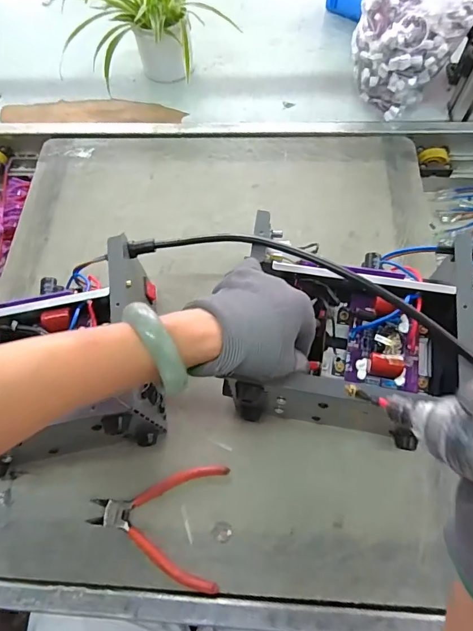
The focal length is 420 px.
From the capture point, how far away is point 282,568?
45.0 centimetres

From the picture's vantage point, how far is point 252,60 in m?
0.716

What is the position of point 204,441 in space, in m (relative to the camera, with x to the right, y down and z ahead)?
(-0.036, 0.140, 0.495)

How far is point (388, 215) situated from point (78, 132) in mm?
515

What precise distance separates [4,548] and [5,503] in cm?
4.2

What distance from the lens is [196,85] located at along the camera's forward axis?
0.699 metres

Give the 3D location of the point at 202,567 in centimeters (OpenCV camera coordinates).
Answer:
(-3.4, 25.0, 45.1)

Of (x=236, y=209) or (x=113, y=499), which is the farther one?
(x=236, y=209)

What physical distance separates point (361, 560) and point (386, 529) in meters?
0.039

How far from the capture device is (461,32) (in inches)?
21.90

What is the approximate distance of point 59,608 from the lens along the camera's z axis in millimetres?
441

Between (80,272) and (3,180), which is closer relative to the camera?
(80,272)

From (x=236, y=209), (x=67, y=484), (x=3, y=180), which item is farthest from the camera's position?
(x=3, y=180)

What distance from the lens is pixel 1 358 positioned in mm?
242

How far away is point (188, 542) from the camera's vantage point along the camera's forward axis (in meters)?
0.458

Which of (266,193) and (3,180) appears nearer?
(266,193)

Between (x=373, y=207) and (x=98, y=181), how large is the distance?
0.417 meters

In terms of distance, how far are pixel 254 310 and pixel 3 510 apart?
15.05 inches

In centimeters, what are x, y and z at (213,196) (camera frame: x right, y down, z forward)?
(-3.5, -18.1, 62.0)

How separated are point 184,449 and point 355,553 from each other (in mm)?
202

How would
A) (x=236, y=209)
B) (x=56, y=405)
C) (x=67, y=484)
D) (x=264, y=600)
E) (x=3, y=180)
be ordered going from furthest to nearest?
(x=3, y=180) > (x=236, y=209) > (x=67, y=484) > (x=264, y=600) > (x=56, y=405)

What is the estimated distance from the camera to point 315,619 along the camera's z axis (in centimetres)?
42.7

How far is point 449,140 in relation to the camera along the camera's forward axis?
2.173ft
